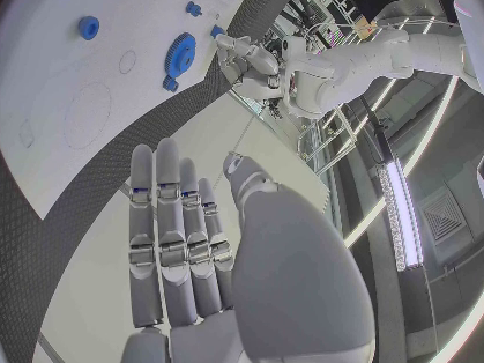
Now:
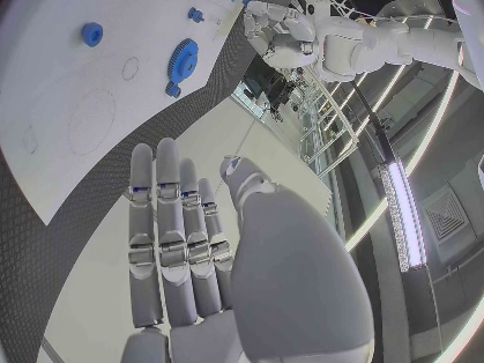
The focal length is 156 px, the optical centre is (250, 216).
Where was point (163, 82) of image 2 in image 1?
[160, 76]
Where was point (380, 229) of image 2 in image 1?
[377, 228]
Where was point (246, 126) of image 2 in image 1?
[244, 123]
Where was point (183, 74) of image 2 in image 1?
[180, 68]
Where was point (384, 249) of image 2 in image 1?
[380, 248]
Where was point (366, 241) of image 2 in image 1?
[363, 240]
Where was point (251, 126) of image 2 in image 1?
[249, 123]
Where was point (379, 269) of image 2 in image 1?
[376, 268]
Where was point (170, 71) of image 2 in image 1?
[167, 65]
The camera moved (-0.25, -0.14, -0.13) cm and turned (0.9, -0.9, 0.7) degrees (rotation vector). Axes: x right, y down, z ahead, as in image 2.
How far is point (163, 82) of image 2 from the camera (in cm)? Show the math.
Same point in image 1: (160, 76)
Lens distortion: too large to triangulate
Depth by eye ≈ 18.6 cm
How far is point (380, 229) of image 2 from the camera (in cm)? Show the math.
Same point in image 1: (377, 228)
Lens distortion: too large to triangulate
Depth by eye ≈ 204.4 cm
